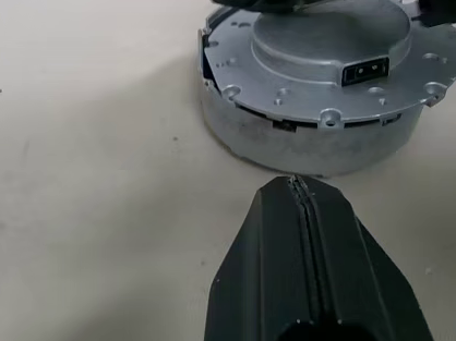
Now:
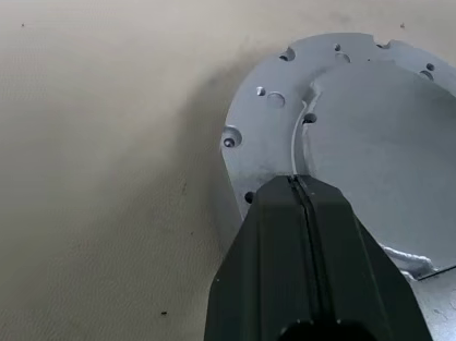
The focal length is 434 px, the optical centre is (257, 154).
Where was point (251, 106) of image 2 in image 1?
[243, 18]
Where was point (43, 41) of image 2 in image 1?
[130, 22]
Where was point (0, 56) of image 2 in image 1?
[105, 29]
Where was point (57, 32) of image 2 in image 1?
[139, 17]
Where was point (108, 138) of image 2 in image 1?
[162, 64]
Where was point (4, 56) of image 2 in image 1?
[107, 29]
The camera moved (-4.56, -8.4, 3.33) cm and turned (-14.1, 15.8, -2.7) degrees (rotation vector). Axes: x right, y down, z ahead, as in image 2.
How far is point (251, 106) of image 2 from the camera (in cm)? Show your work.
In image 1: (243, 18)
Lens distortion: small
Corrected for the turn = (243, 18) rotated by (14.1, -15.8, 2.7) degrees = (119, -127)
Shift in y = -127 − 106 = -233 px
Pixels from centre = -127 − 154 = -281 px
Depth = (focal length × move down − pixels from centre × move ahead) ÷ shift = (434 × (-8.4) − (-281) × 3.33) ÷ (-233) = (-3645.6 − (-935.73)) ÷ (-233) = -2709.87 ÷ (-233) = 11.6 cm
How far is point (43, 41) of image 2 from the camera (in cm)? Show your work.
In image 1: (130, 22)
Lens distortion: small
Corrected for the turn = (130, 22) rotated by (14.1, -15.8, 2.7) degrees = (-32, -149)
Shift in y = -149 − 41 = -190 px
Pixels from centre = -149 − 154 = -303 px
Depth = (focal length × move down − pixels from centre × move ahead) ÷ shift = (434 × (-8.4) − (-303) × 3.33) ÷ (-190) = (-3645.6 − (-1008.99)) ÷ (-190) = -2636.61 ÷ (-190) = 13.9 cm
